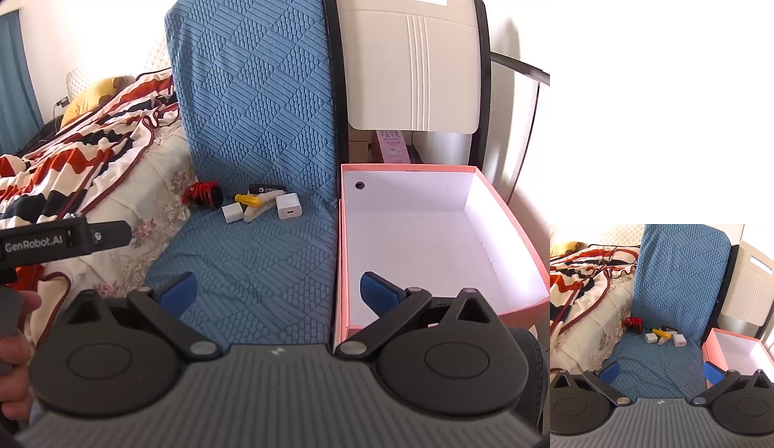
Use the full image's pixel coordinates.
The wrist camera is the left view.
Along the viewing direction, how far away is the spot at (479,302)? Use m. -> 0.065 m
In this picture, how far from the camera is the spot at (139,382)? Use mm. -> 39 mm
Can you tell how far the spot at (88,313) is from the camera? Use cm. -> 6.7 cm
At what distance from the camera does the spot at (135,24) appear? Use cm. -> 115.6 cm
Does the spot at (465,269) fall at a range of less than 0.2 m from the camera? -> No
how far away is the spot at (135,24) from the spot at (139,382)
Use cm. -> 195.9 cm
